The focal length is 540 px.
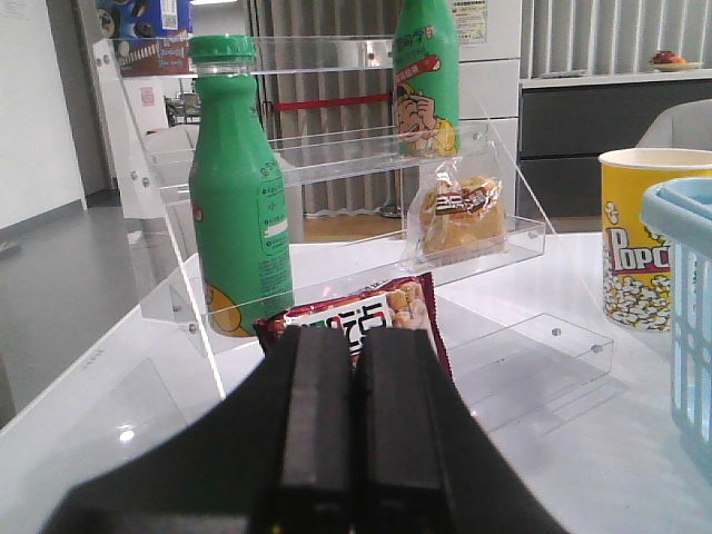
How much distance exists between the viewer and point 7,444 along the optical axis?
45.0 centimetres

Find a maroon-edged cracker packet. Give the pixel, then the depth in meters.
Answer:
[367,316], 0.382 meters

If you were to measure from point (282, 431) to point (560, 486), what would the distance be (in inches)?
13.97

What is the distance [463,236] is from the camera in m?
0.48

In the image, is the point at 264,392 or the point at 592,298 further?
the point at 592,298

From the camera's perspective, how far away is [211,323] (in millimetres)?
386

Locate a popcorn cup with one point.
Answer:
[645, 239]

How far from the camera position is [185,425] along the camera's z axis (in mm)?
462

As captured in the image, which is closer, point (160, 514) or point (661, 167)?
point (160, 514)

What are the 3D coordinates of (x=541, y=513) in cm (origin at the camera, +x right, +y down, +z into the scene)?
(2.3, 3.3, 6.8)

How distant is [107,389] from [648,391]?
19.34 inches

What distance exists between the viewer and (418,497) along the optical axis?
6.9 cm

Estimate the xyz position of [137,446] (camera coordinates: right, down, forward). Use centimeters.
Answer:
(-17.5, 16.3, 43.9)

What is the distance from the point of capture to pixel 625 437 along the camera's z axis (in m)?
0.42

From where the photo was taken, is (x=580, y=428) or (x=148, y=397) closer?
(x=580, y=428)

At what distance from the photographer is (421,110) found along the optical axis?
0.53 m

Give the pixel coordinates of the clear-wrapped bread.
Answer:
[458,213]

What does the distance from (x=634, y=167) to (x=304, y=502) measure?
54.3 cm

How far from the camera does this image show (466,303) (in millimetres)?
673

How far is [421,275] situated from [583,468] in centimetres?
17.6
